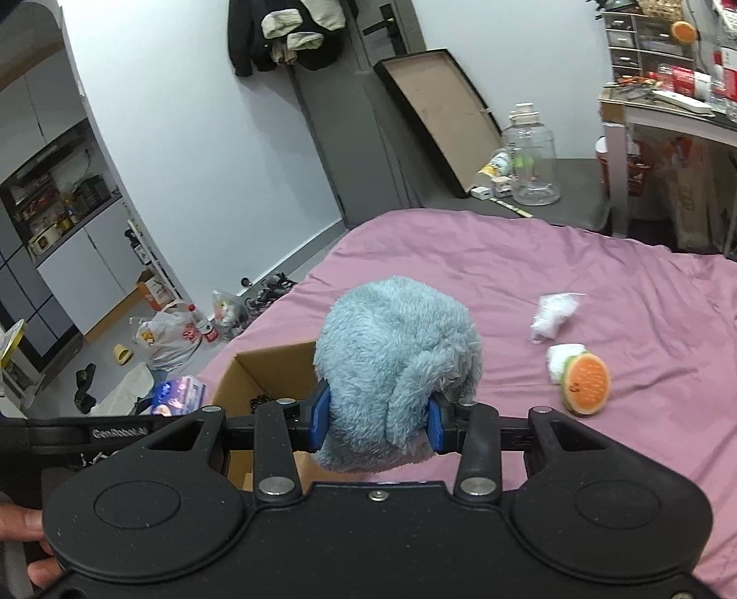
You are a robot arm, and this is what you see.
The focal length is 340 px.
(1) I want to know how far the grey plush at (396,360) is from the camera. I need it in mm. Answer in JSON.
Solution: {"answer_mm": 112}
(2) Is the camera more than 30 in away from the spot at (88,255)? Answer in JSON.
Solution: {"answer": true}
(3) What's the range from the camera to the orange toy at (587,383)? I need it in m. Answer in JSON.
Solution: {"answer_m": 0.274}
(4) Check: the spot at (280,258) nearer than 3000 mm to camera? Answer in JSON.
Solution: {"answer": true}
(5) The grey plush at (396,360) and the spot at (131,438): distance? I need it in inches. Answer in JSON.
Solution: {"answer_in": 5.5}
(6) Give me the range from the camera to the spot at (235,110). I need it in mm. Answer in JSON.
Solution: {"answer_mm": 1257}
